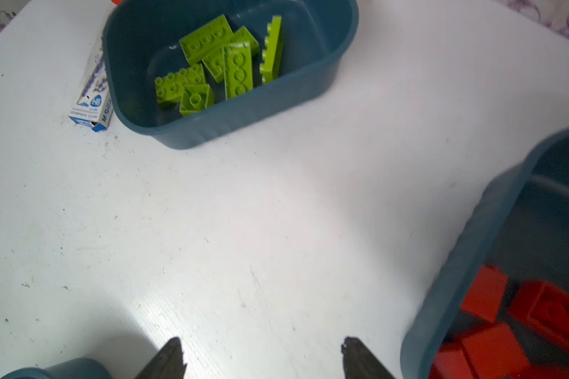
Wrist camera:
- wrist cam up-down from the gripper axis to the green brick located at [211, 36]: Up: 13 cm.
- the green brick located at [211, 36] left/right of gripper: Left.
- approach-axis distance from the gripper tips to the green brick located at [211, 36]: 30 cm.
